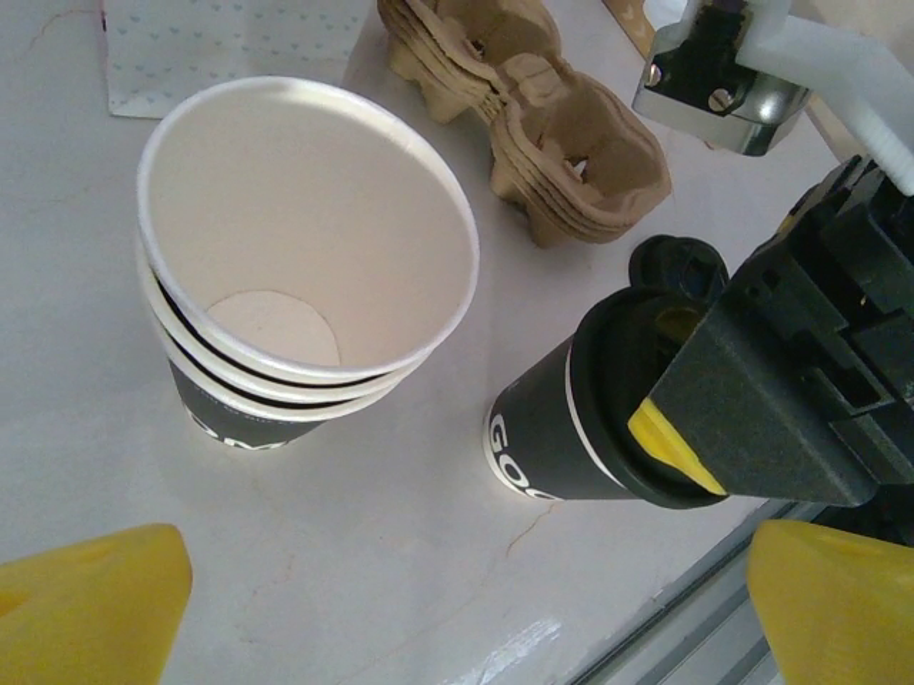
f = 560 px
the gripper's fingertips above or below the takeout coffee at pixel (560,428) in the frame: below
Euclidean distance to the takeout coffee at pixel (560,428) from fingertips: 137 mm
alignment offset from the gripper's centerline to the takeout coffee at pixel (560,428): 39 mm to the right, 56 mm down
